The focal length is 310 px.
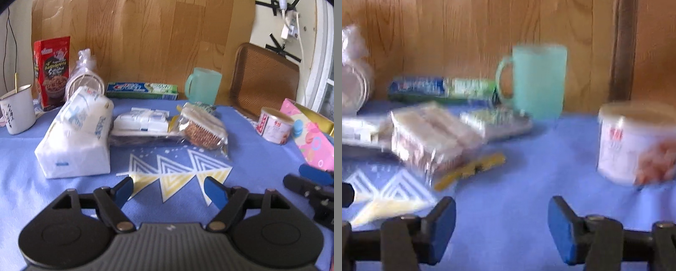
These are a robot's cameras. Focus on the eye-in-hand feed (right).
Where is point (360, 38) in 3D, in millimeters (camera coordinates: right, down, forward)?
(-251, -164, 483)

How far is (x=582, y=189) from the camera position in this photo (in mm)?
263

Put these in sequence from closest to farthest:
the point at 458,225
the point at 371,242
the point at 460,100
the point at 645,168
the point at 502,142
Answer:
the point at 371,242 < the point at 458,225 < the point at 645,168 < the point at 502,142 < the point at 460,100

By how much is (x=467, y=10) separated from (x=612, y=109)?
358mm

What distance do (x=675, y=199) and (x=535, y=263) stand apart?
135 mm

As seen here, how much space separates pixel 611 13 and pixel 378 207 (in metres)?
0.452

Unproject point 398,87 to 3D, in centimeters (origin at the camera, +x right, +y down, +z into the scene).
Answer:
(-19.8, -8.6, 54.2)

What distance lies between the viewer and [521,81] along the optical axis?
45.5 cm

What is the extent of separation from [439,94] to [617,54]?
29.8 centimetres

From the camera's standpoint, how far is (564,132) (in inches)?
15.43

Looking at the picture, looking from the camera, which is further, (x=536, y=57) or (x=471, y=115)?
(x=536, y=57)

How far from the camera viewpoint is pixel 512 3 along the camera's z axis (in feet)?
1.688

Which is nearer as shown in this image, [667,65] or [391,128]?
[391,128]

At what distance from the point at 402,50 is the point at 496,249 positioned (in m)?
0.508

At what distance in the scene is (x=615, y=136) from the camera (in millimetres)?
264

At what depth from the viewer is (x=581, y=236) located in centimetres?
9.2

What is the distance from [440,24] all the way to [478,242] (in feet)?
1.516

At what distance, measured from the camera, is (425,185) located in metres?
0.272

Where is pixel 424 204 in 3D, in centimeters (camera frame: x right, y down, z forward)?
(-6.6, 5.5, 24.2)

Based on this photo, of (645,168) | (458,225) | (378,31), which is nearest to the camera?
(458,225)

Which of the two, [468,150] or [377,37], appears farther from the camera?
[377,37]

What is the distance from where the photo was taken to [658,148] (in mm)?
250

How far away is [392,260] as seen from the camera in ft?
0.228
